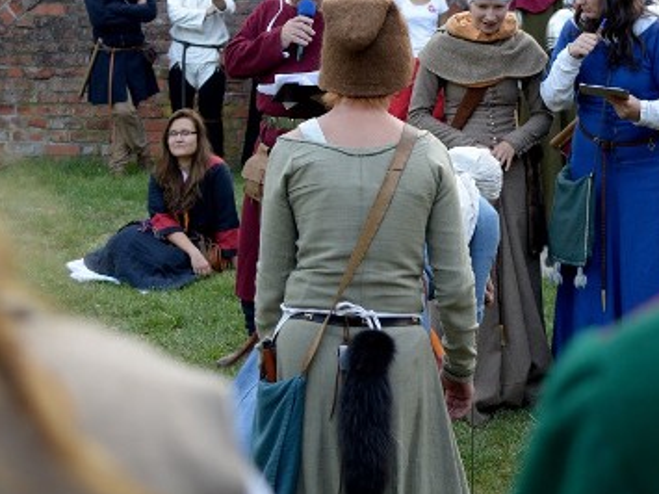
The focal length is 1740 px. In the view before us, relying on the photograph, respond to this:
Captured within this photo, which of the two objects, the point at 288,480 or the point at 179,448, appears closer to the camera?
the point at 179,448

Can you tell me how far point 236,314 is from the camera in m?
9.77

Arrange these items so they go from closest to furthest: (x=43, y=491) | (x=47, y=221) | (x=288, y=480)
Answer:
(x=43, y=491) → (x=288, y=480) → (x=47, y=221)

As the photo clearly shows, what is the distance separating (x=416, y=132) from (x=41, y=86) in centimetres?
1171

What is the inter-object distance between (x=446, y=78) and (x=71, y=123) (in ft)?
29.3

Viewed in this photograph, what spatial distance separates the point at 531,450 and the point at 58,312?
14.4 inches

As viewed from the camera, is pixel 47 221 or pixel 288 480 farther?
pixel 47 221

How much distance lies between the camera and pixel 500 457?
24.0ft

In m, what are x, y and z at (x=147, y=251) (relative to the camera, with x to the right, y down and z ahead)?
(-1.09, 0.03, 10.58)

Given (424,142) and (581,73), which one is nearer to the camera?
(424,142)

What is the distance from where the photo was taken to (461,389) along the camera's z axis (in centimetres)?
535

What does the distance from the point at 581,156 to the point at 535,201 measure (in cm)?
68

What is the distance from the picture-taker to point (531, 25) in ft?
32.7

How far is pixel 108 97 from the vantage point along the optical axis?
14975 mm

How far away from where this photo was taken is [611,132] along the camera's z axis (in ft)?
24.2

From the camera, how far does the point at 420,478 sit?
16.8 feet

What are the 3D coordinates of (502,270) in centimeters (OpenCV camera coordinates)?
(81, 11, 814)

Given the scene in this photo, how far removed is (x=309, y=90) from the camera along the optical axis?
6620 millimetres

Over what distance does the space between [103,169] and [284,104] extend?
343 inches

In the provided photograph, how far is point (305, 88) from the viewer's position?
661cm

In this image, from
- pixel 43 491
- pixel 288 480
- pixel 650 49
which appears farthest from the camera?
pixel 650 49

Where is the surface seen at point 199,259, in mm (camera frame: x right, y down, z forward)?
(-772, 69, 10446)

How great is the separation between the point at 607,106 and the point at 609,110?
0.02 m
